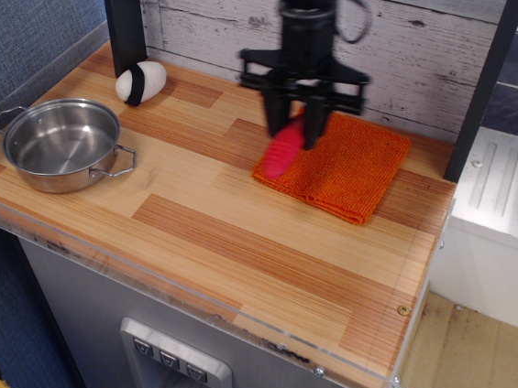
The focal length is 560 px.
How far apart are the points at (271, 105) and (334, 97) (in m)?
0.049
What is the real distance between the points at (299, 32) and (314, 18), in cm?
1.8
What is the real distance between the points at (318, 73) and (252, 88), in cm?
6.1
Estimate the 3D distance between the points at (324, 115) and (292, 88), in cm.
3.3
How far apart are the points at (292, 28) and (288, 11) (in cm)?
1.5
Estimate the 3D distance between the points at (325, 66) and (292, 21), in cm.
5.1
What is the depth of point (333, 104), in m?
0.419
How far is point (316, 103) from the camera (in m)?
0.415
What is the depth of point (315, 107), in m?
0.417
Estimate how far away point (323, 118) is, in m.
0.421
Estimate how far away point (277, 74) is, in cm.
43.1
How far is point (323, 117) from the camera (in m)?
0.420
